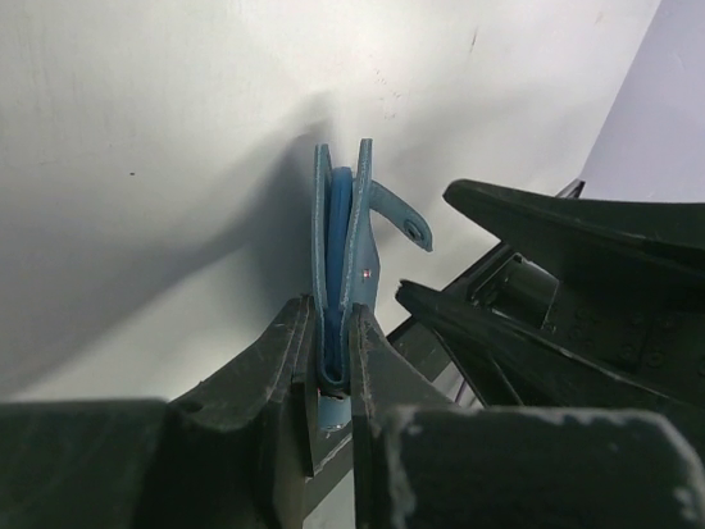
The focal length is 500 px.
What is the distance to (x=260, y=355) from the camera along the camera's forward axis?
3.88 inches

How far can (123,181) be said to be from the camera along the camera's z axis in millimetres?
118

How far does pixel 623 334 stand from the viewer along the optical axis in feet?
0.652

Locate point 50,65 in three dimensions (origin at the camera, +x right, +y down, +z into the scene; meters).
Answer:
(-0.057, -0.038, 0.093)

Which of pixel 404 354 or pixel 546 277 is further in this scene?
pixel 546 277

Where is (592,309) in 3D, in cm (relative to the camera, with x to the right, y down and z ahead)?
(10.4, 1.9, 21.6)

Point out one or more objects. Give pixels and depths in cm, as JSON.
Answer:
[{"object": "holder", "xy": [342, 236], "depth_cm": 14.4}]

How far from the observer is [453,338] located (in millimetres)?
199

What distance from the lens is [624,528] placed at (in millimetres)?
30

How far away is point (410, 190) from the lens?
0.839 feet

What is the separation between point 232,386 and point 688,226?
0.167 meters

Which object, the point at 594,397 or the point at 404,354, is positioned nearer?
the point at 594,397

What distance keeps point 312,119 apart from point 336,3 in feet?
0.117

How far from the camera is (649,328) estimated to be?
19.1 centimetres

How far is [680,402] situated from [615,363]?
0.043 metres

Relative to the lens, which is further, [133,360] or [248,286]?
[248,286]

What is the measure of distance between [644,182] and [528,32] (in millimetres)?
520

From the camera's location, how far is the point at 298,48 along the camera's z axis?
5.64 inches
